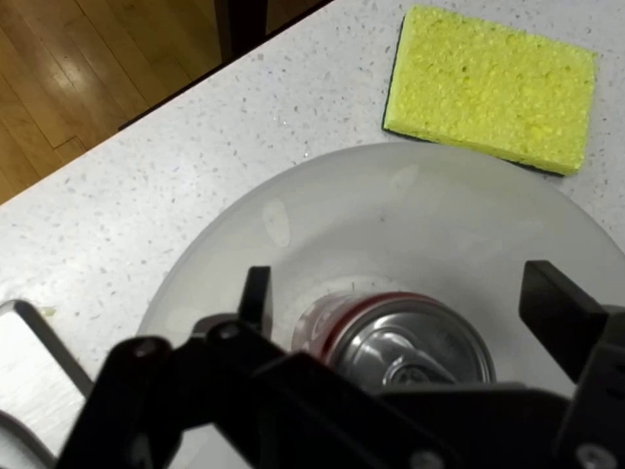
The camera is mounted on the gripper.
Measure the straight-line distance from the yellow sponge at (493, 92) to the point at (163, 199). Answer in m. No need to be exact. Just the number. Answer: 0.19
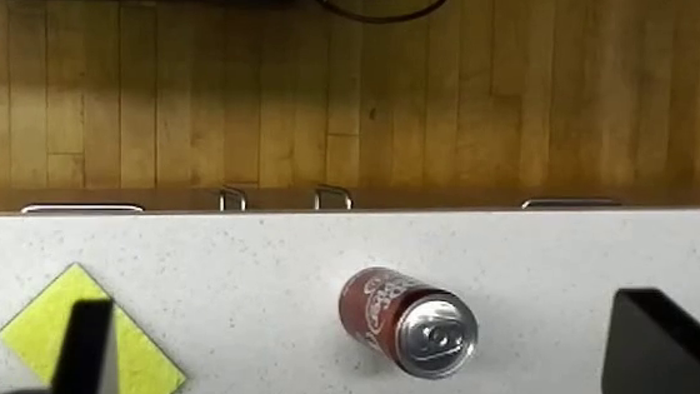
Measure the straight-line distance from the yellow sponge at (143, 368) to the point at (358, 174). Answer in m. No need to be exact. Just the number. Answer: 0.98
